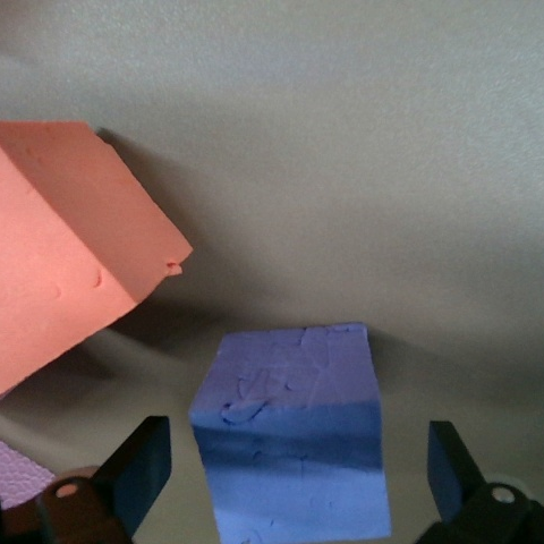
1. sideways + vertical offset from gripper axis to the purple block at (292, 441)
[cm] A rough figure will do. Digits only. Positive means right and down.
+0, -1
